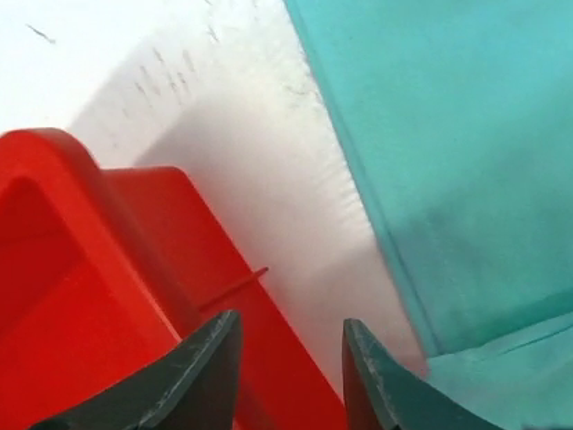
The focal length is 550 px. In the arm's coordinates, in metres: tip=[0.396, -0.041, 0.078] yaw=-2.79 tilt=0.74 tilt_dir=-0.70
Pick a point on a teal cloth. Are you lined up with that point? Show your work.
Teal cloth: pixel (539, 90)
Where the gripper would land if it went straight down: (367, 271)
Error right in the image ≈ 0.054 m
Error up in the image ≈ 0.065 m
Image right, in the arm's axes = (cos(yaw), sin(yaw)) = (cos(-2.79), sin(-2.79)) = (-0.939, -0.344)
Image up, in the arm's axes = (-sin(yaw), cos(yaw)) = (0.344, -0.939)
Move = error right × image right + error up × image up = 0.054 × (-0.939, -0.344) + 0.065 × (0.344, -0.939) = (-0.028, -0.080) m
Goal = tip + move = (0.396, -0.041) + (-0.028, -0.080) = (0.368, -0.121) m
Distance to move = √((-0.028)² + (-0.080)²) = 0.085 m
Lined up (within 0.02 m)? 0.085 ≥ 0.02, so no
